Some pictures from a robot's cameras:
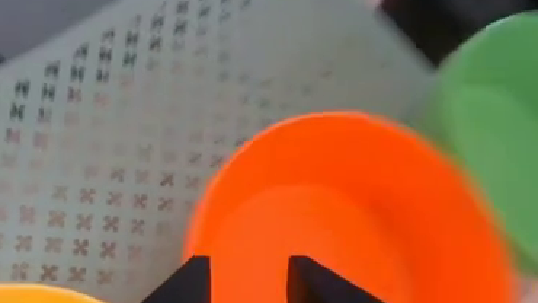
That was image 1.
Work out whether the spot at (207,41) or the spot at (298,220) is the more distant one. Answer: the spot at (207,41)
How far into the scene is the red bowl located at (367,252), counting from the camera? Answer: 19.8 centimeters
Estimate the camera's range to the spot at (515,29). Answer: 23.9 centimeters
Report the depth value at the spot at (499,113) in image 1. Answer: 25.4 centimeters
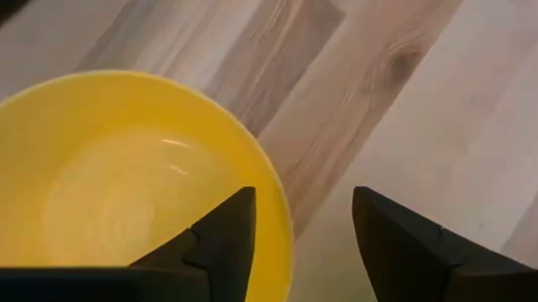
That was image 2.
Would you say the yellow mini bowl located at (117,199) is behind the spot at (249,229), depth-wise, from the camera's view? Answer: yes
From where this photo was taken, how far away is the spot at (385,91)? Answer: 15.9 centimeters
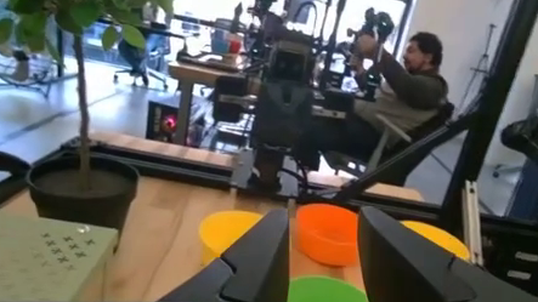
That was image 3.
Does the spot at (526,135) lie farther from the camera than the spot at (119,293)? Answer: yes
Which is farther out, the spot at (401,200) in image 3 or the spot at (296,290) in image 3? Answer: the spot at (401,200) in image 3
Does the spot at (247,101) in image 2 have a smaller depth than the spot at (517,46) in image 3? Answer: yes
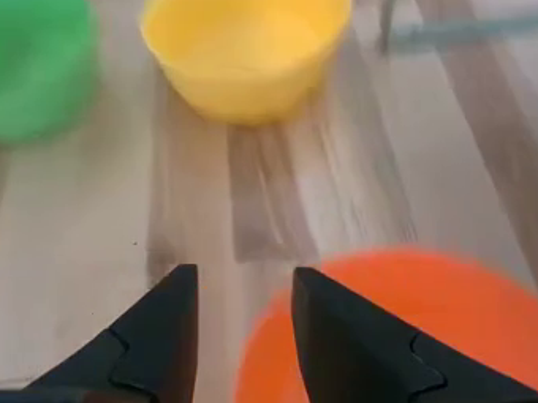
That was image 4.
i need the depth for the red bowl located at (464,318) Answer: 20.9 centimeters
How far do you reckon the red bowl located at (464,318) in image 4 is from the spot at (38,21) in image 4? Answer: 30.7 centimeters
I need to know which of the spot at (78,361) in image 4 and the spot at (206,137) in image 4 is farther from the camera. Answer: the spot at (206,137) in image 4
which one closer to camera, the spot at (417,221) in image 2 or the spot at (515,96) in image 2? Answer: the spot at (417,221) in image 2
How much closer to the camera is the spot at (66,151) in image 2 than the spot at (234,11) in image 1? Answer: 11.1 centimeters
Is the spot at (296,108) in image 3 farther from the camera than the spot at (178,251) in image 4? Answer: yes
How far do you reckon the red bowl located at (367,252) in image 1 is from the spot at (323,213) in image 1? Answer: 2.4 centimeters
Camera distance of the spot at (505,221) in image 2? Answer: 16.0 centimeters
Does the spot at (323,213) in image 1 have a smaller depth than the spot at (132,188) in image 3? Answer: yes
